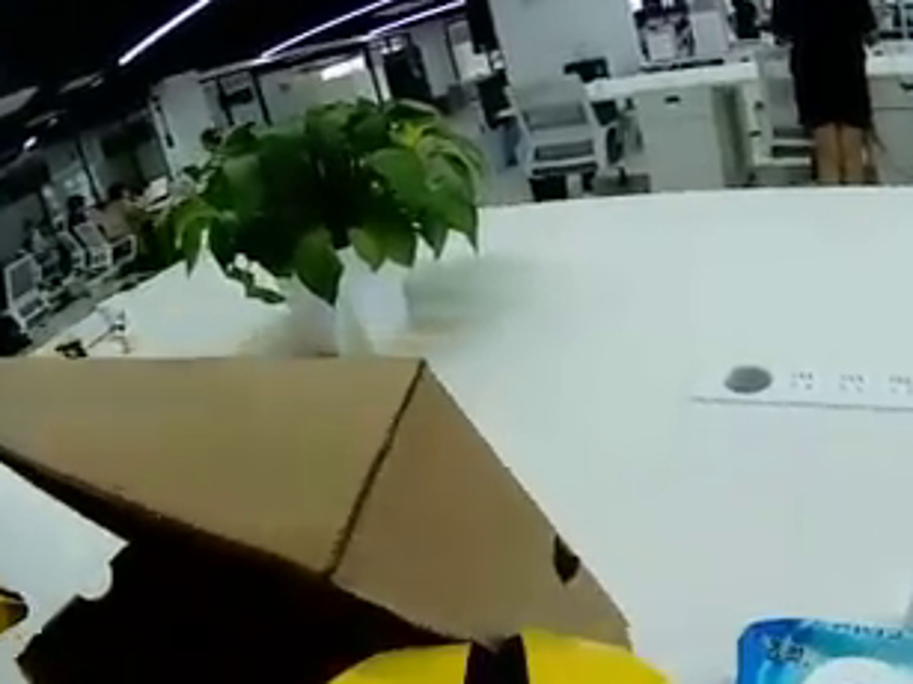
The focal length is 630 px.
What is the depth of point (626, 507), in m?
0.394
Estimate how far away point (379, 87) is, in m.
5.645
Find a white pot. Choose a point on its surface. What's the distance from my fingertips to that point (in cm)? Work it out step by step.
Where the fingertips would meet: pixel (548, 616), depth ≈ 12.8 cm
White pot: pixel (364, 319), depth ≈ 71.7 cm
Forward = object depth - fingertip depth = 71.7 - 12.8 = 58.9 cm
Right of the fingertips ≈ -16.4 cm
Down from the fingertips ≈ -10.3 cm
Straight-line distance = √(forward² + right² + down²) = √(58.9² + (-16.4)² + (-10.3)²) = 62.0 cm
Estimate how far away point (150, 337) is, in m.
1.059
